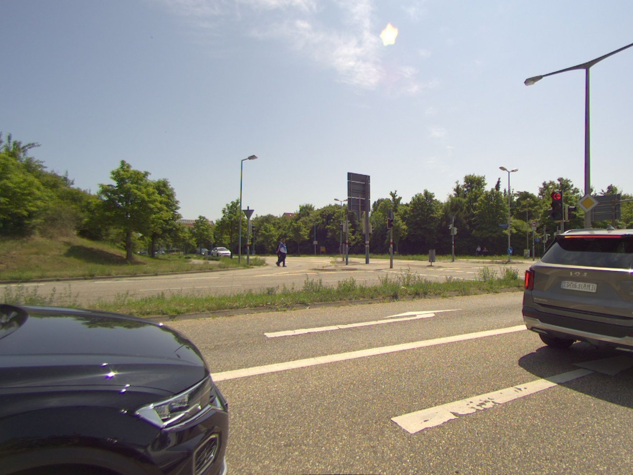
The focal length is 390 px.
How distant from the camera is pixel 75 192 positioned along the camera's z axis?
111 feet

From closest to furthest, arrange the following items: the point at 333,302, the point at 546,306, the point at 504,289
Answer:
the point at 546,306
the point at 333,302
the point at 504,289

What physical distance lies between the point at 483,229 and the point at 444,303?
50.1m

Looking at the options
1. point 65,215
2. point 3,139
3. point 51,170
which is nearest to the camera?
point 65,215

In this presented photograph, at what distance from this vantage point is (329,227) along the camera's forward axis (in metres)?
66.6

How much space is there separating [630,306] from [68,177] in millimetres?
46993

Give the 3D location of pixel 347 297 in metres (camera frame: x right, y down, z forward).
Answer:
(0.78, 1.41, 9.44)

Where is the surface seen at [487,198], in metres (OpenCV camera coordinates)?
(25.33, -5.61, 56.24)

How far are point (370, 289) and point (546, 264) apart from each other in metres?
5.68

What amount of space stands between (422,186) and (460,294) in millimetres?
54411

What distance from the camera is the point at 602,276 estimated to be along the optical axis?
4195 millimetres

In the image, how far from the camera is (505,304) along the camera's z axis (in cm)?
885

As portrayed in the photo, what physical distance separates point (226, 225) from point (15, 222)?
65.4ft

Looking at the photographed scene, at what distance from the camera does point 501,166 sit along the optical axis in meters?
30.9

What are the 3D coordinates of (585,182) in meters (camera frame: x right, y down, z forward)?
(46.04, -9.00, 63.80)

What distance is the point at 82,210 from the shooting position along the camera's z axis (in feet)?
98.9

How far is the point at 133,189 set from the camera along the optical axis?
28.2 meters

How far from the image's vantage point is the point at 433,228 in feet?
198

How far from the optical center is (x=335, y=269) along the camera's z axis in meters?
19.4

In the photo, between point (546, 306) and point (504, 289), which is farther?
point (504, 289)

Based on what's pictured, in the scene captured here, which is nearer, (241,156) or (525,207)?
(241,156)

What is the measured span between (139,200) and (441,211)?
46185 millimetres

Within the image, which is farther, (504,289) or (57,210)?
(57,210)
